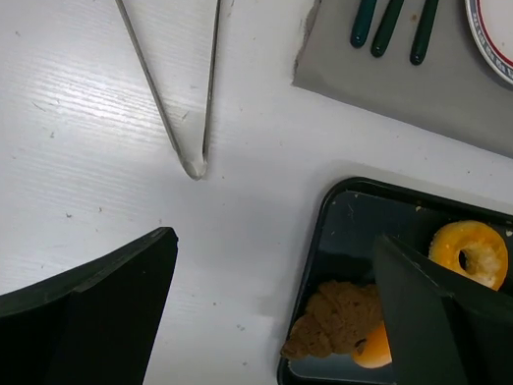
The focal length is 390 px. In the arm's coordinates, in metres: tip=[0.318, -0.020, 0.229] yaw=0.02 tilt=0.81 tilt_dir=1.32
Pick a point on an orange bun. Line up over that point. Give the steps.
Orange bun: pixel (472, 238)
Where the gripper would land: (219, 187)
Offset right in the picture ≈ 0.252 m
Offset up in the picture ≈ -0.053 m
Picture right, in the arm's axes = (cos(yaw), sin(yaw)) = (cos(0.02), sin(0.02)) = (1.000, 0.020)
Picture up, in the arm's axes = (-sin(yaw), cos(yaw)) = (-0.020, 1.000)
Move = offset right * picture right + offset up * picture up = 0.252 * (1.000, 0.020) + (-0.053) * (-0.020, 1.000) = (0.253, -0.048) m
Target = tip + move = (0.318, -0.020) + (0.253, -0.048) = (0.571, -0.068) m
Distance to move = sqrt(0.253^2 + (-0.048)^2) = 0.258 m
Lined up before moving (within 0.02 m)? 0.258 >= 0.02, so no
